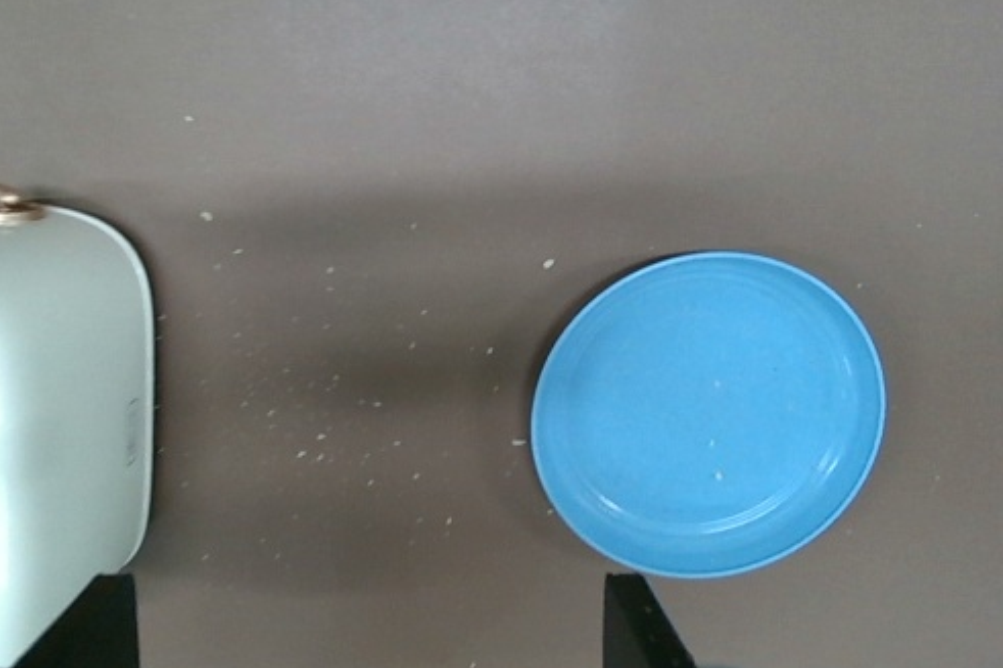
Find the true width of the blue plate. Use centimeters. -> Approx. 19.8 centimetres
